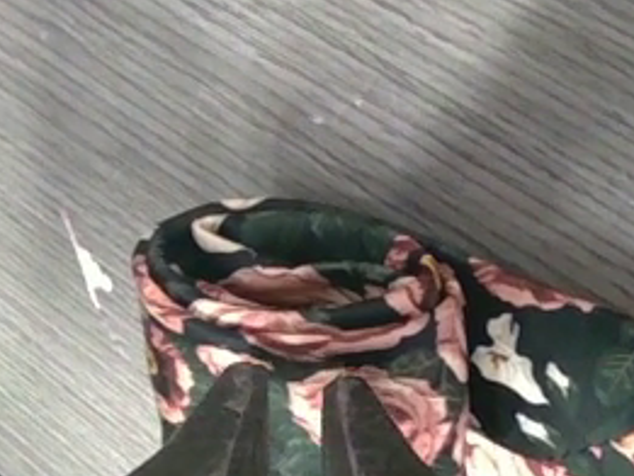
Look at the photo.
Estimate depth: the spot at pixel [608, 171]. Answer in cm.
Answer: ~14.7 centimetres
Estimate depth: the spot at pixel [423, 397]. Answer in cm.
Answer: ~15.2 centimetres
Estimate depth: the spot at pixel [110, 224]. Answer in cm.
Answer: ~21.8 centimetres
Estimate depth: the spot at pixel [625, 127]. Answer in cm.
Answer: ~14.3 centimetres
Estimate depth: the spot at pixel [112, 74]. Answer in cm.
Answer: ~19.8 centimetres
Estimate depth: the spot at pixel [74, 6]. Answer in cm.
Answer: ~19.6 centimetres
